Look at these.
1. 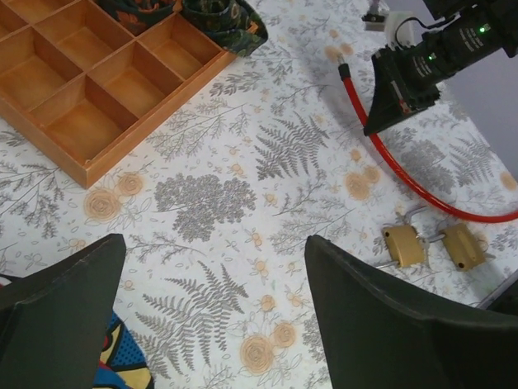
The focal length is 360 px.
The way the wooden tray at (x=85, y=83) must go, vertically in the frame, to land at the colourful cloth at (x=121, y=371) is down.
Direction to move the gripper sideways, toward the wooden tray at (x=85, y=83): left.
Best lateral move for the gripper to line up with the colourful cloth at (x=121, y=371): left.
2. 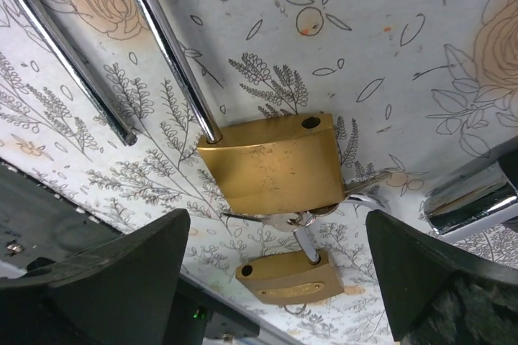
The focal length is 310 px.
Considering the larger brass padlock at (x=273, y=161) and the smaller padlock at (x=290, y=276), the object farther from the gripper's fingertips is the smaller padlock.
